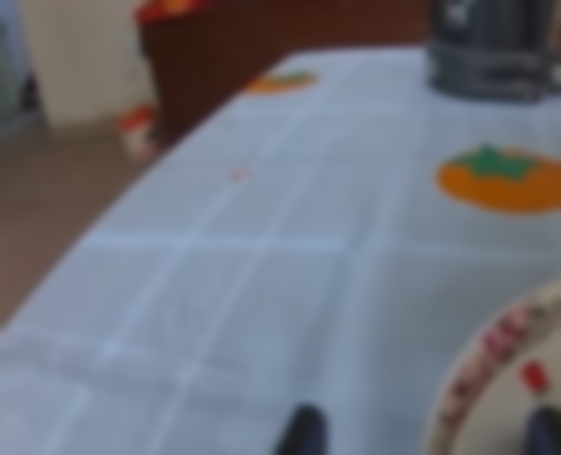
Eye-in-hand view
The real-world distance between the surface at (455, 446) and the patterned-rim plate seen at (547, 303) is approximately 6 cm.
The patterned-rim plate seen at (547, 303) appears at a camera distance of 14 cm.
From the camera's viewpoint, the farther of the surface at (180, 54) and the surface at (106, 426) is the surface at (180, 54).
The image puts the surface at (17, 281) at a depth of 203 cm.
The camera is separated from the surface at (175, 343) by 22 cm.
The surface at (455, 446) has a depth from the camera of 10 cm.
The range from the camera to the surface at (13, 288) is 199 cm.
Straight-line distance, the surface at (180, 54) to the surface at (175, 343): 248 cm.
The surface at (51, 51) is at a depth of 330 cm.
